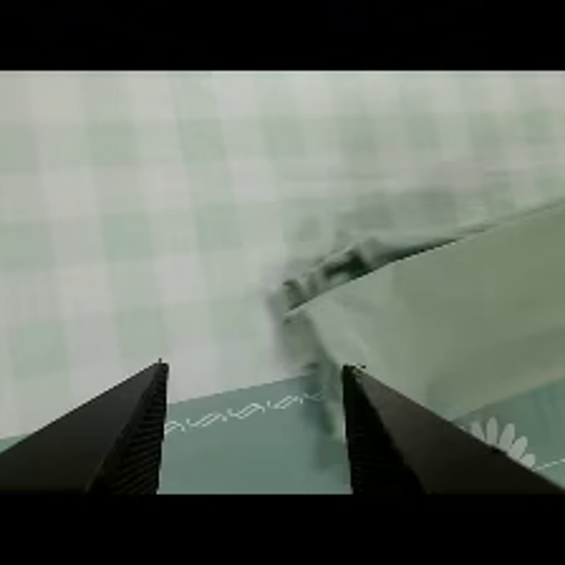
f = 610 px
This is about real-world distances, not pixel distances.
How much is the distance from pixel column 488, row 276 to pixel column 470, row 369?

approximately 92 mm

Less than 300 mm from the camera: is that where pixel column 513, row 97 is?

nope

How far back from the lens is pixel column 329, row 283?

approximately 541 mm

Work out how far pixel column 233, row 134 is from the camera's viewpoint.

approximately 534 mm

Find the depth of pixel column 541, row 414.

approximately 600 mm

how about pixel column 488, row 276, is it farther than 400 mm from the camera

yep

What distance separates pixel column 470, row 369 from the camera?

approximately 576 mm

